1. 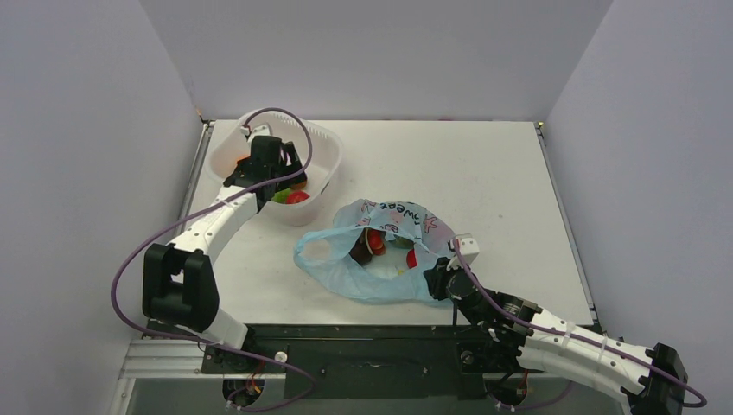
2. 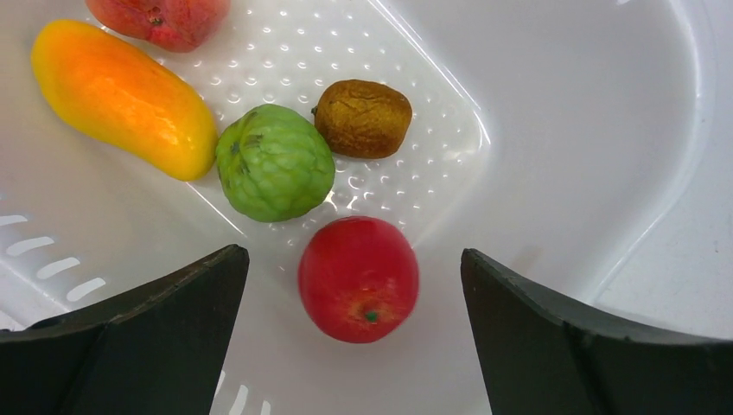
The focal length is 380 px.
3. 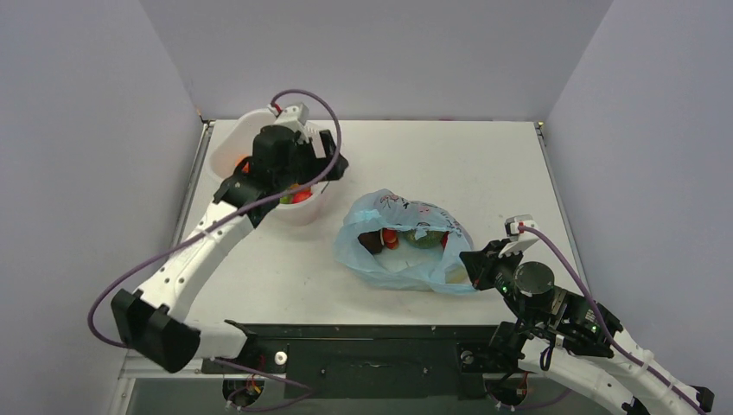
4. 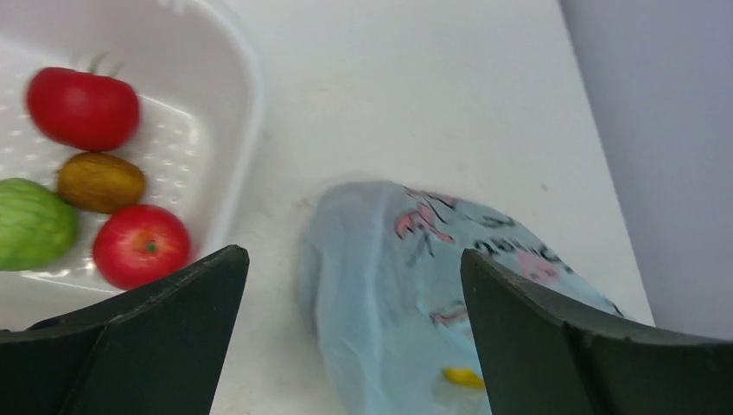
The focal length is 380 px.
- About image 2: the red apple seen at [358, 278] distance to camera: 20 cm
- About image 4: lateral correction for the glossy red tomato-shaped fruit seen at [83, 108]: left
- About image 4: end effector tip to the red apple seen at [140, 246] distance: 23 cm
